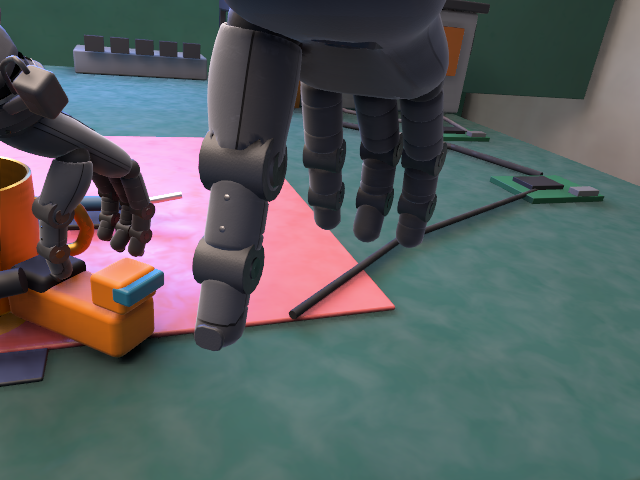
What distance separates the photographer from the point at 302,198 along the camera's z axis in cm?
84.8

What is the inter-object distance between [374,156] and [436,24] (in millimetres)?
98

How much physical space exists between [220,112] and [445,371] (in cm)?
37.9

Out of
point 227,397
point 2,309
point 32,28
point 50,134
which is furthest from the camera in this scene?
point 32,28

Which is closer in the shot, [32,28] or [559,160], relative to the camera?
[559,160]

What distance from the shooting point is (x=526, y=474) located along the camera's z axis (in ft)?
1.212

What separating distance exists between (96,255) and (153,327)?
18.1cm

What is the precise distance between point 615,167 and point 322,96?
283.5cm

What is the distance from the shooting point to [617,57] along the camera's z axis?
8.366ft

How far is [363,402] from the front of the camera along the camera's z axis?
1.378 feet

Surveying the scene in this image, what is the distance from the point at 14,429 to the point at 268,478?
0.185 metres

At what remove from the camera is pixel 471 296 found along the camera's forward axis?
603 mm

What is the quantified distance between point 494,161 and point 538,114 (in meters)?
2.169

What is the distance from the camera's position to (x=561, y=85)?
8.343 feet

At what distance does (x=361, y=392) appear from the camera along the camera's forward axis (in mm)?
431

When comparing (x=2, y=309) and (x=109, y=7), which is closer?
(x=2, y=309)

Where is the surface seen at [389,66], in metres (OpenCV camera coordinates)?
(0.023, -0.059, 0.170)

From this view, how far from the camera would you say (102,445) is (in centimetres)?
35.4

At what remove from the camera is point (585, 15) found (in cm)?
241.4

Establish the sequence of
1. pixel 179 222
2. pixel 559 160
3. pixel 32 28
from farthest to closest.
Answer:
pixel 32 28 > pixel 559 160 > pixel 179 222

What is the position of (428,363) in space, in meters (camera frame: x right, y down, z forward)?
(0.103, 0.117, 0.477)

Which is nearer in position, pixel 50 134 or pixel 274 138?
pixel 274 138

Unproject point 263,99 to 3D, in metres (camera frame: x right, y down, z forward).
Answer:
(-0.018, -0.044, 0.157)
